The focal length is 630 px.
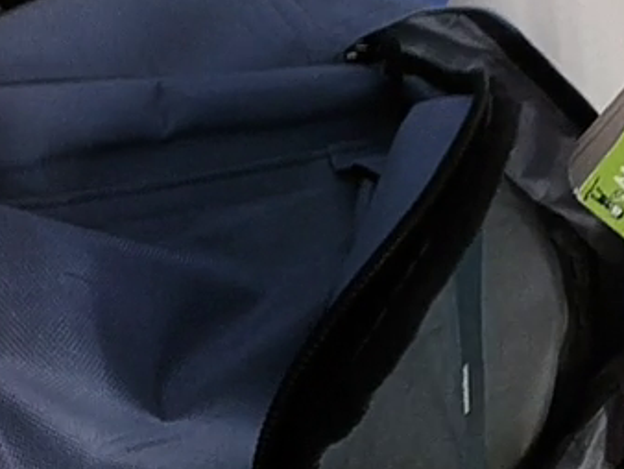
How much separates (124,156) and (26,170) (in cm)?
3.2

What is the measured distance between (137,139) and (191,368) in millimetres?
70

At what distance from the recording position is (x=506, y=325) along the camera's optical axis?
324 mm

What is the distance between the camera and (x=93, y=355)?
0.152m

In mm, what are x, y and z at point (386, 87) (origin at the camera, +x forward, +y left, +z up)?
(242, -29, 58)

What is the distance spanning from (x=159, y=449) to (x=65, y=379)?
3.6 centimetres

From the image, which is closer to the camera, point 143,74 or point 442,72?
point 143,74

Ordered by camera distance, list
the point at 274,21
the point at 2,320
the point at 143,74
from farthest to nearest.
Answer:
1. the point at 274,21
2. the point at 143,74
3. the point at 2,320

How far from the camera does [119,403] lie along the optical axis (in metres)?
0.157

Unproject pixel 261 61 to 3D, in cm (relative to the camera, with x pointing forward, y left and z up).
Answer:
(21.9, 1.9, 6.2)

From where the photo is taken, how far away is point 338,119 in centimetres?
23.4

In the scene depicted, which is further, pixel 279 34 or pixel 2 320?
pixel 279 34

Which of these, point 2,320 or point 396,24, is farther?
point 396,24

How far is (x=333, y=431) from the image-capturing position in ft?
0.397

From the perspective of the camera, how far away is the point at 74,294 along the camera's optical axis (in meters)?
0.151

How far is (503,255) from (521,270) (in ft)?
0.055

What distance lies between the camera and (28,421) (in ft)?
0.474

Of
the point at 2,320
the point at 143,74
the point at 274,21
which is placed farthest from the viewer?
the point at 274,21

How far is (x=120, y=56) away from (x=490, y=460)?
0.935 feet

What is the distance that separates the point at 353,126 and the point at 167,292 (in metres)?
0.105

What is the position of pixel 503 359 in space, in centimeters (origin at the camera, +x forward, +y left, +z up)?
(32.6, -10.3, -6.8)

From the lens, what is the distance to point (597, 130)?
0.875 ft

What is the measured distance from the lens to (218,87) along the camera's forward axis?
200 mm
